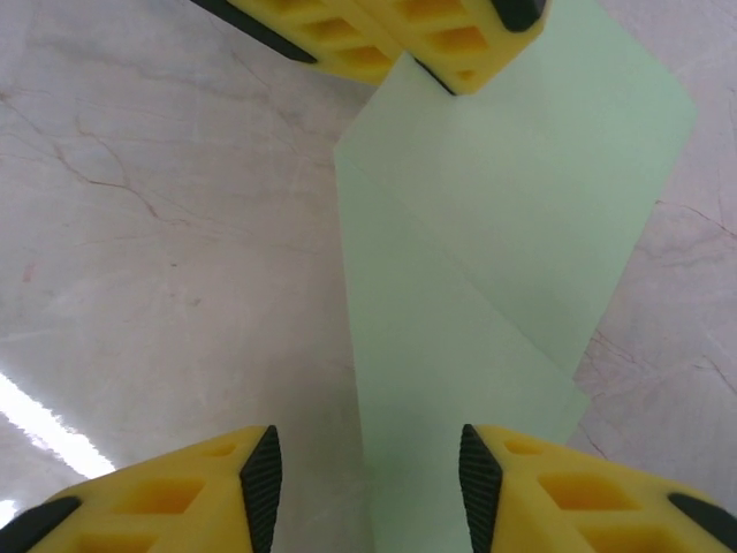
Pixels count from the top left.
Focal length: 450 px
What's the range from the camera to the paper at [495, 206] in centimeters? Tell me briefly. It's about 13.5 centimeters away.
How much up-down offset separates the paper at [495, 206] from the TCP's approach line in the tool frame in centimeters? Tell me briefly. Just 3.2 centimeters up.
Looking at the gripper, is the paper at [495, 206] off to its left or its right? Tell me briefly. Confirmed: right.
